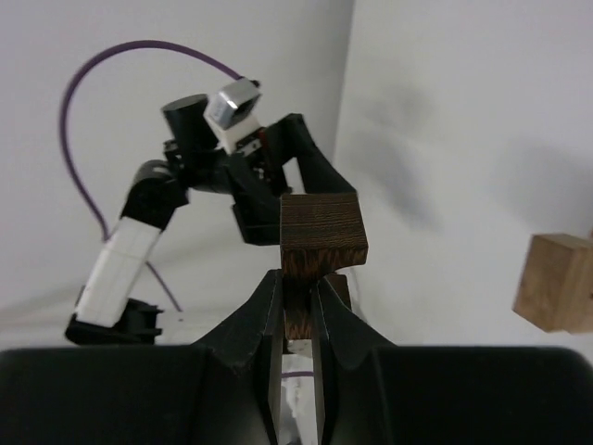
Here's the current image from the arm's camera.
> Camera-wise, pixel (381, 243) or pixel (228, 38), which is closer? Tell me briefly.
That would be pixel (381, 243).
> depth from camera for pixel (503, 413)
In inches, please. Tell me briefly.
I'd say 1.2 inches.
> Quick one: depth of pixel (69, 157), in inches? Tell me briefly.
29.6 inches, roughly.
